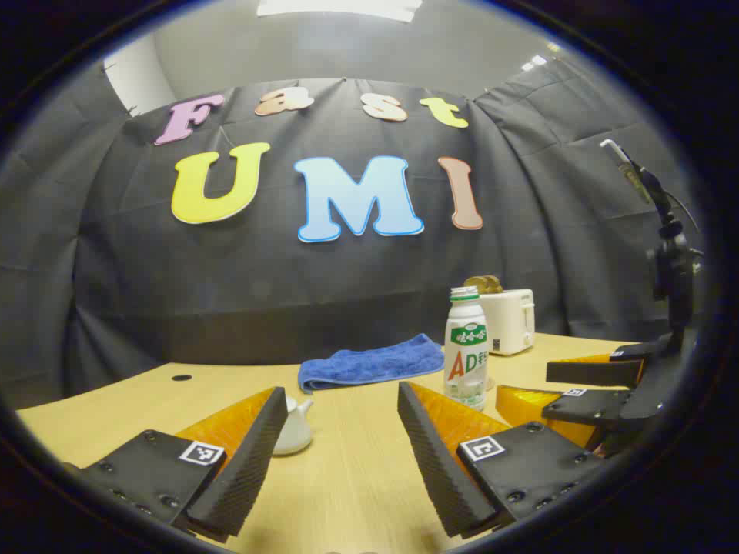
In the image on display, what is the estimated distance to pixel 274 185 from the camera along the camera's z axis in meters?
0.609

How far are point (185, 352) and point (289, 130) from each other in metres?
0.847

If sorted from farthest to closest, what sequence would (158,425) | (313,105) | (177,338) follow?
1. (313,105)
2. (177,338)
3. (158,425)

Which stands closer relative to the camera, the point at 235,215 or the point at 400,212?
the point at 235,215

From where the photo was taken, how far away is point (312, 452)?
0.226 metres

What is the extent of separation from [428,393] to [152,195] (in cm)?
86.5

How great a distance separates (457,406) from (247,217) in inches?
26.04

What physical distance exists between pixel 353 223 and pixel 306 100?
0.580 meters

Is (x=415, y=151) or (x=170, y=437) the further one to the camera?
(x=415, y=151)

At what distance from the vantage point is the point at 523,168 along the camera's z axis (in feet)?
2.609

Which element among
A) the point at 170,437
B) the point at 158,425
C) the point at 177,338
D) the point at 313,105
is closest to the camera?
the point at 170,437

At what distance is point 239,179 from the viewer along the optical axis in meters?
0.583

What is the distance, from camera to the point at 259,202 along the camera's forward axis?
59.9 centimetres

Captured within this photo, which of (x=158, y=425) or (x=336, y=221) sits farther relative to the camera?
(x=336, y=221)

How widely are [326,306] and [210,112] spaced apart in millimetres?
906

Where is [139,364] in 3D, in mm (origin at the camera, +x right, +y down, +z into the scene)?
(-726, 321, 487)

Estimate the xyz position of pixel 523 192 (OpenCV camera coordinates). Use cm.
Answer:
(62.0, -37.4, 78.7)

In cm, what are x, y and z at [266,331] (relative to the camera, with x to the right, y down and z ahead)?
(-26.9, 16.4, 60.6)

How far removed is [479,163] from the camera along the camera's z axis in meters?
0.752

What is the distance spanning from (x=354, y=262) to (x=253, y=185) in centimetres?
37.3

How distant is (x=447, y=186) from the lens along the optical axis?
0.716 meters

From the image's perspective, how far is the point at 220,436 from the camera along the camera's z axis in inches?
2.56

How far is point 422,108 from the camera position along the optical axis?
729 mm
